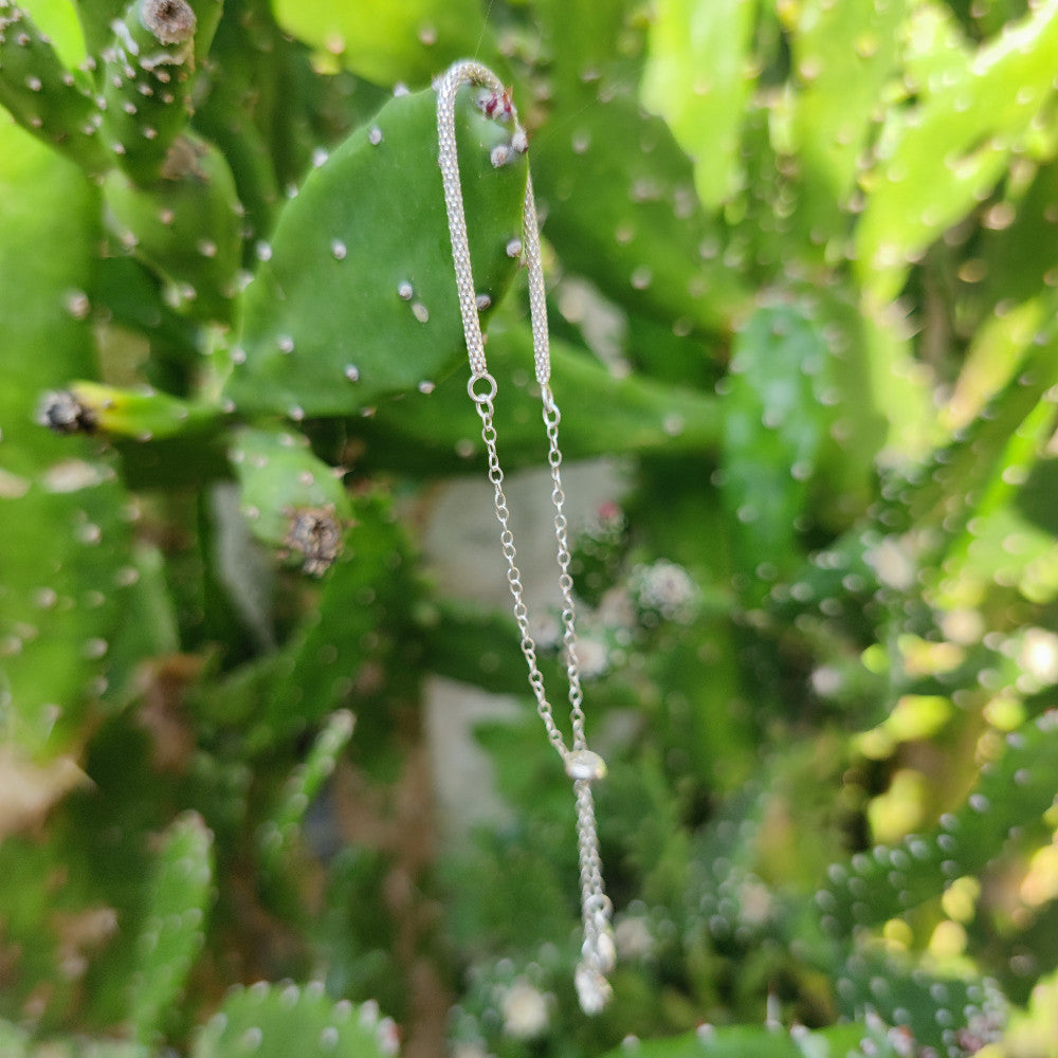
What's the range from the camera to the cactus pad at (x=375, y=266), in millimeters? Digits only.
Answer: 149
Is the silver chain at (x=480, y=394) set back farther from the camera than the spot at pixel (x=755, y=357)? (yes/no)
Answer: no
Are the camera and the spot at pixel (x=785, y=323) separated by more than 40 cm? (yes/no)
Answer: no
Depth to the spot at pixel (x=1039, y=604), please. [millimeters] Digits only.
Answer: 239
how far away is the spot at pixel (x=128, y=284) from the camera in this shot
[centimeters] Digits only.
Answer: 18.4
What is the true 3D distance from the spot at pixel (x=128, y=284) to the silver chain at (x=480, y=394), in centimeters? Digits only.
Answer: 6.2
